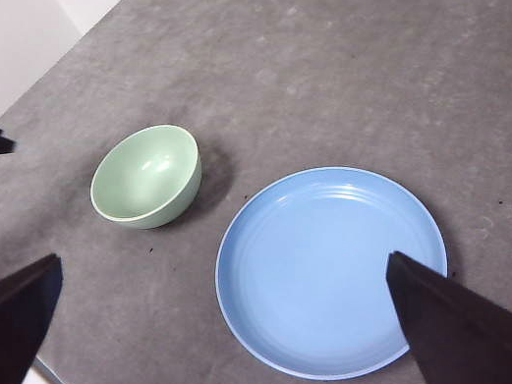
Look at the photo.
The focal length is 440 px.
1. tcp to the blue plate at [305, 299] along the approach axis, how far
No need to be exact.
22 cm along the approach axis.
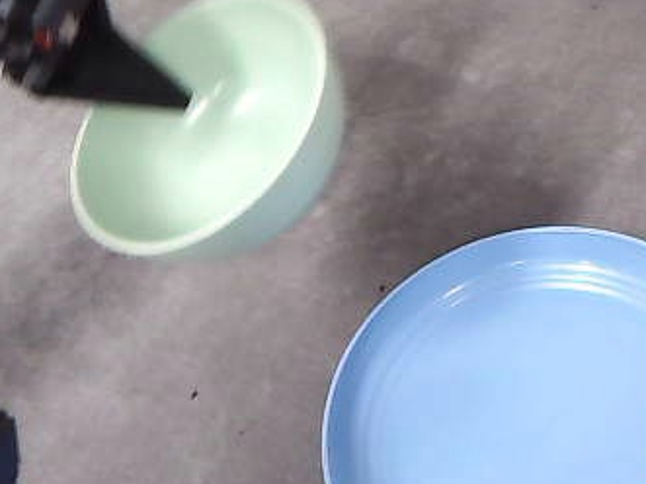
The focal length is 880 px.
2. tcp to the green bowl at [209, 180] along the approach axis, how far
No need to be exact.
33 cm along the approach axis.
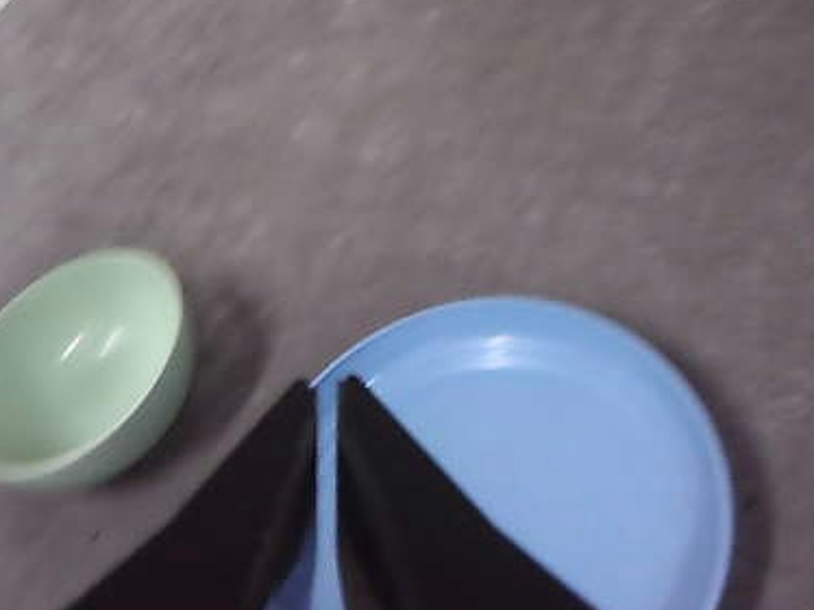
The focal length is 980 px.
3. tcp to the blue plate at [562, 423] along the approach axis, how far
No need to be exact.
25 cm along the approach axis.
